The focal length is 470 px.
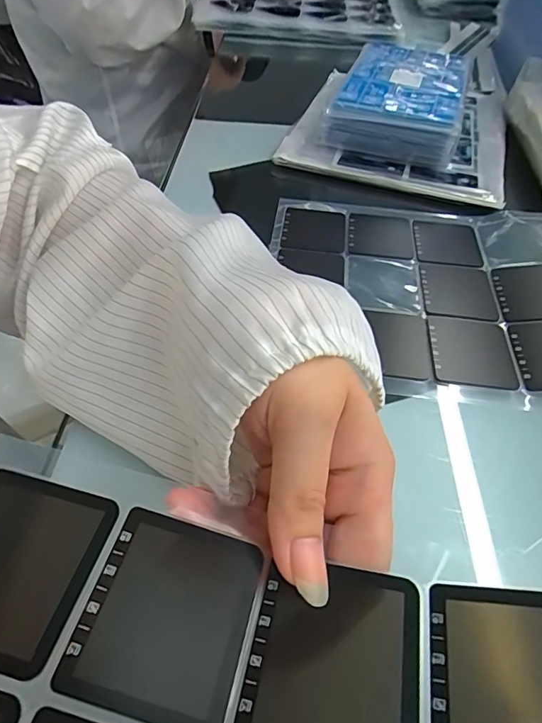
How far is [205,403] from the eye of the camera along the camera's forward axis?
17.2 cm

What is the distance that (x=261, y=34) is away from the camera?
689 millimetres

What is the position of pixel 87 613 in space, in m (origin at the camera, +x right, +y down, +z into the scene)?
(-0.056, 0.077, 0.144)

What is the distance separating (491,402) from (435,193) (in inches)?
8.46

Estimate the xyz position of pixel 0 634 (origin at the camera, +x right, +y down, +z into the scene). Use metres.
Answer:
(-0.079, 0.080, 0.138)

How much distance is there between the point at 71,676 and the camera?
0.440 feet

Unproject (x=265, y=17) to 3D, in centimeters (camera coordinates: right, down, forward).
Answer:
(-0.9, -50.8, 70.1)

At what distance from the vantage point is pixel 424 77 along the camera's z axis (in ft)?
1.520

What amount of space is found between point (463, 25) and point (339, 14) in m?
0.196

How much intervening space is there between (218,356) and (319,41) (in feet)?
2.208

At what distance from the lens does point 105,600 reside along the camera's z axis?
0.148 metres

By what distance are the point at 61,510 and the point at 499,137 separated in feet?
1.762

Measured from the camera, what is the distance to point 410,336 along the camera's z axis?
303 mm

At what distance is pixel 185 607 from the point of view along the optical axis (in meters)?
0.151

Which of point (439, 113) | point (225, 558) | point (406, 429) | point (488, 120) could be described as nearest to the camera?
point (225, 558)

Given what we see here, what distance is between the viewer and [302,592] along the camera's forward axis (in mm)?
151

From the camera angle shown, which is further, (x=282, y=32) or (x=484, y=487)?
(x=282, y=32)

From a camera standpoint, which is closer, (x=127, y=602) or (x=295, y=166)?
(x=127, y=602)

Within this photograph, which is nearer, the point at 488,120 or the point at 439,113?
the point at 439,113

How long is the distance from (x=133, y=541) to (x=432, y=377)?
0.196 m

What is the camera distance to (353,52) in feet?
2.163

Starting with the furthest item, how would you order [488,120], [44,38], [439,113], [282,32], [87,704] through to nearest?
[44,38]
[282,32]
[488,120]
[439,113]
[87,704]

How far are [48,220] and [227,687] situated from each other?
255 millimetres
